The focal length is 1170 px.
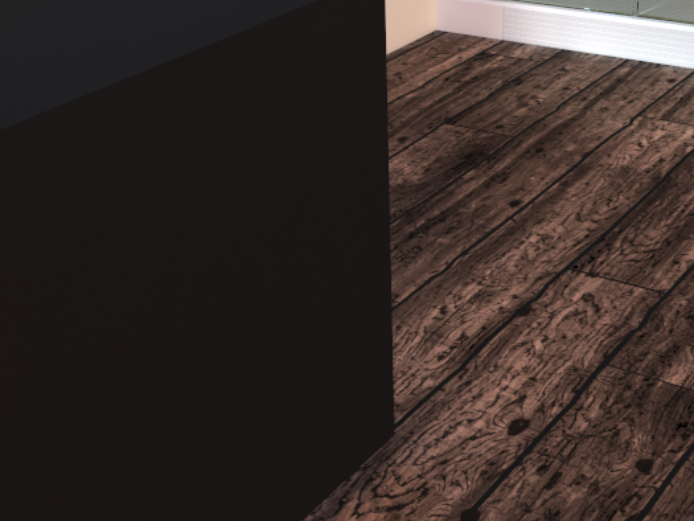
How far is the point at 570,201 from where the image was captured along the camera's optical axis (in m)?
2.70

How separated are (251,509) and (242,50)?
26.1 inches

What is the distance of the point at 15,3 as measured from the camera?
1.45m

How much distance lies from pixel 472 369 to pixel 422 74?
1623 millimetres

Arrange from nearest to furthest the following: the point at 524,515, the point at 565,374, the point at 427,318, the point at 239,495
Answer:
the point at 239,495, the point at 524,515, the point at 565,374, the point at 427,318

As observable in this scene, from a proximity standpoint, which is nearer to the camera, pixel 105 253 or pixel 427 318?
pixel 105 253

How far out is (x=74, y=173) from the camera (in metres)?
1.15

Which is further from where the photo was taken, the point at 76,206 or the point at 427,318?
the point at 427,318

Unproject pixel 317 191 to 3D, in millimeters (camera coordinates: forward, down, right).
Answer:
(1526, -91, -38)

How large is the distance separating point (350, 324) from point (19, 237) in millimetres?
685

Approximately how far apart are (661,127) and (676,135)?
0.21 feet

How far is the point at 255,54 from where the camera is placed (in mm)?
1335

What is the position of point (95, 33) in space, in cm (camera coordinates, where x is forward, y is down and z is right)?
(131, -26, -28)

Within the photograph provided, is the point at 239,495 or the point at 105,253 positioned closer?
the point at 105,253

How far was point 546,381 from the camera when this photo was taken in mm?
2062

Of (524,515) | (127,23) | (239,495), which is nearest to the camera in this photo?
(127,23)

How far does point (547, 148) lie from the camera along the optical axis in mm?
2986

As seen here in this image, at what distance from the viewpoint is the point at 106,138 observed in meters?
1.17

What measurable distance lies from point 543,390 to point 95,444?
0.96m

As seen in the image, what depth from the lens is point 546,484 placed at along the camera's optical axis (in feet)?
5.97

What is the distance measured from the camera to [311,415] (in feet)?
5.54

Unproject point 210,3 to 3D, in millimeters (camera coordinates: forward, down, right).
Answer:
(1413, -313, -166)

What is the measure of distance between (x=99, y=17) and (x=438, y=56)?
7.93ft
